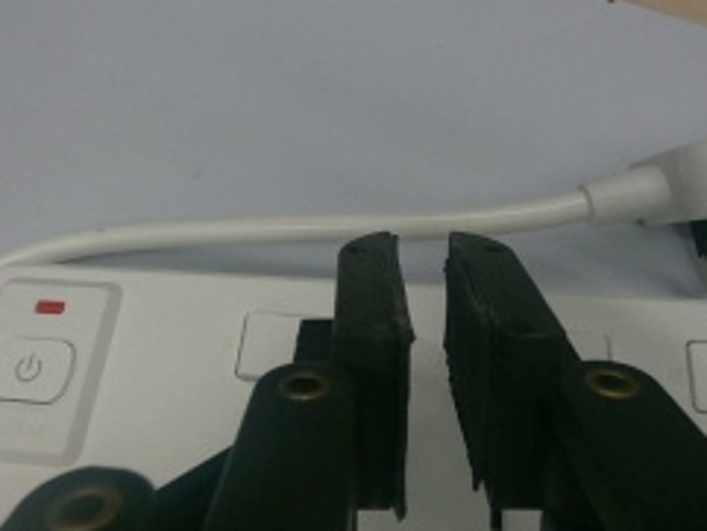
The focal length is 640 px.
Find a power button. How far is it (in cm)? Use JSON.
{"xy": [30, 371], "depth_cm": 13.2}
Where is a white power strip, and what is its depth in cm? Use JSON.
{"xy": [118, 356], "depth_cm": 13.3}
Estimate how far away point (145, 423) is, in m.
0.126
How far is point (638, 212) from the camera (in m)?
0.141
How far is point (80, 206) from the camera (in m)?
0.180
